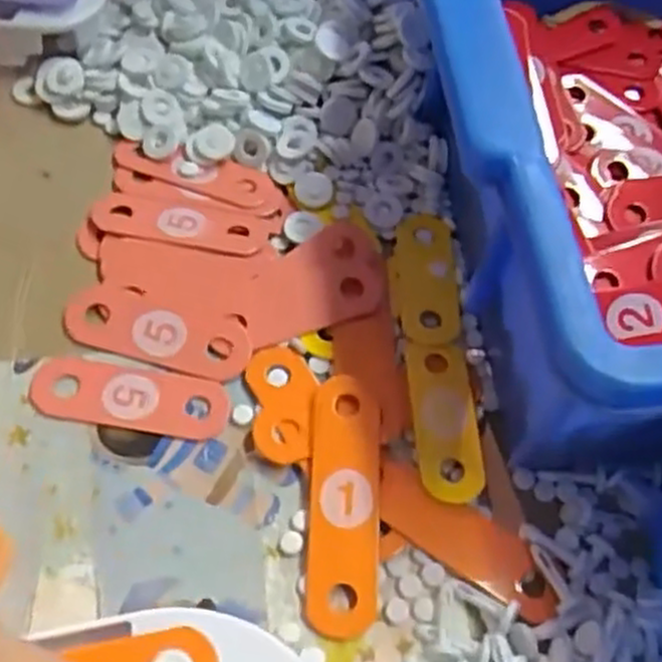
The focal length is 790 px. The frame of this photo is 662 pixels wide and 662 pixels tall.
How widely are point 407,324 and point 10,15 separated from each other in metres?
0.206

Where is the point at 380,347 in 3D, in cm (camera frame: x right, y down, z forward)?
(1.8, 0.6, 29.6)

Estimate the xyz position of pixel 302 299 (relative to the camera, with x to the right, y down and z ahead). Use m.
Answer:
(-0.011, -0.012, 0.300)

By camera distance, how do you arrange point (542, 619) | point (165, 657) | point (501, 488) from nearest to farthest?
point (165, 657) < point (542, 619) < point (501, 488)

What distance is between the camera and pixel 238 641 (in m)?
0.213

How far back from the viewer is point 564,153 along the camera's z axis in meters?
0.324

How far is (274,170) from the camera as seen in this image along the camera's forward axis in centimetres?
33.4

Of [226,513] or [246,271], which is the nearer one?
[226,513]

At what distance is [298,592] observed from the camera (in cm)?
25.3

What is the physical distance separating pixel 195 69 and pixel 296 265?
105 millimetres

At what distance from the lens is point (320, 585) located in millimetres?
254

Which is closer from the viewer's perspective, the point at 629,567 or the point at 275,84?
the point at 629,567

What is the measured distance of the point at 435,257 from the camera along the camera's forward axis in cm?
31.8

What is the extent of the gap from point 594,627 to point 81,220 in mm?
236

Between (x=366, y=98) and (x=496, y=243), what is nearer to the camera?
(x=496, y=243)

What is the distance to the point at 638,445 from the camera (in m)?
0.269

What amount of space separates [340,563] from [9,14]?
0.255 metres

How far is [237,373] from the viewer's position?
289mm

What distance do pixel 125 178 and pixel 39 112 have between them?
5.4cm

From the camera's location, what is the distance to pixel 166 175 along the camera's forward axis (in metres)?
0.329

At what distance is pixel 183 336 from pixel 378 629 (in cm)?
12.3

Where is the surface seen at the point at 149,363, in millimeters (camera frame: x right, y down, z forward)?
(-66, 12, 288)

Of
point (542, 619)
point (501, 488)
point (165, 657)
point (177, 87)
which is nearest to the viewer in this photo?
point (165, 657)
